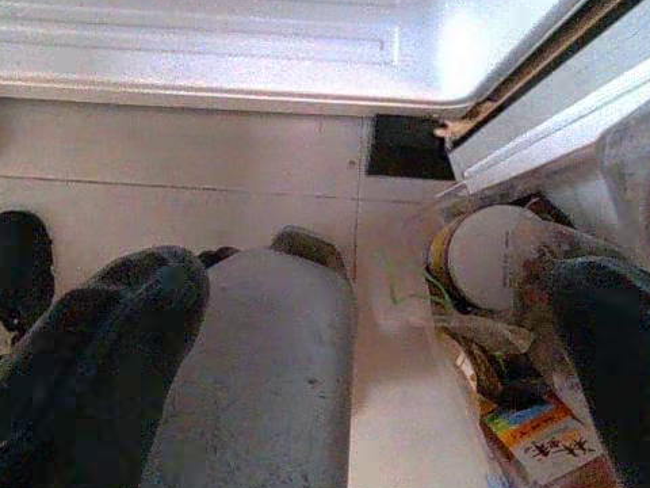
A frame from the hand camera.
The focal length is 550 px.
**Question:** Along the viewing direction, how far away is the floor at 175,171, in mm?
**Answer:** 591 mm

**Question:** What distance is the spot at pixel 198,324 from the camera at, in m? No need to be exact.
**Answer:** 0.10 m

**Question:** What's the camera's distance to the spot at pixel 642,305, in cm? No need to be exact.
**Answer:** 8 cm

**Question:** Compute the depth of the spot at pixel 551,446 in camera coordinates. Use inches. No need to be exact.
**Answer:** 14 in

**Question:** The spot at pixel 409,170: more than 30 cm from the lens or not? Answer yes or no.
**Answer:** Yes

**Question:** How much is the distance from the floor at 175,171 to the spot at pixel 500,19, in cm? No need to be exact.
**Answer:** 37 cm

